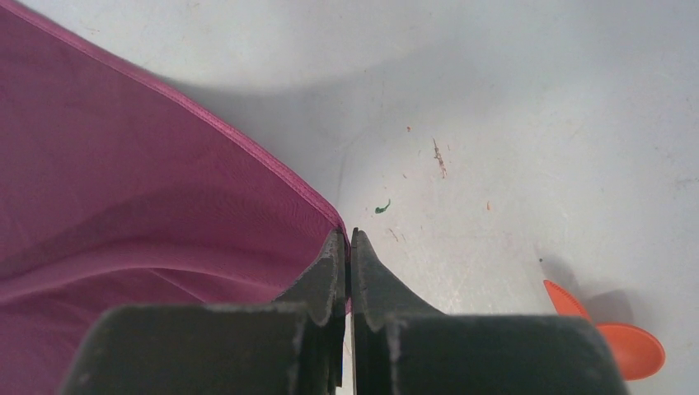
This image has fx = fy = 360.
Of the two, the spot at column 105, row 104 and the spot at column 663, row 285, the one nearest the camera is the spot at column 663, row 285.
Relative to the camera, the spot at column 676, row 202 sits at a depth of 18.5 cm.
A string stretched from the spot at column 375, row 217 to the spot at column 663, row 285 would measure 16.4 cm.
